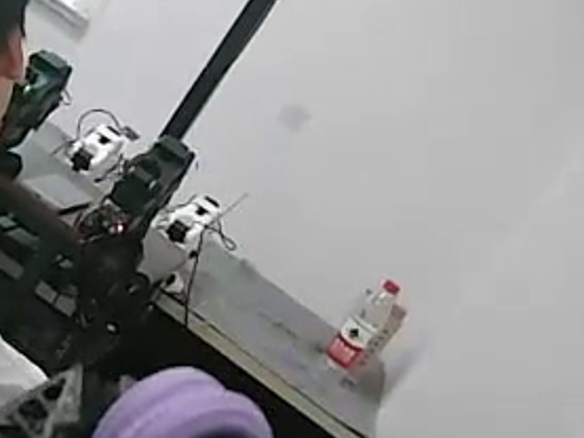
From the camera's viewpoint, is point [473, 213] closer in than point [104, 304]? Answer yes or no.
No.

Tell me the distance from the camera to point [327, 158].
Approx. 2.40 m.

Estimate how far from the lens point [357, 41] is.
Approx. 2.38 m.

Where along the depth axis is point [454, 60], counting from the camera?
Approx. 2.36 m.

How much is the distance from point [357, 41] to point [483, 13]?
Approx. 0.30 m.

Let me check the distance from point [454, 60] to point [327, 158].
Approx. 0.38 m.

Find the distance between point [426, 64] and the camera.
Approx. 2.36 m.

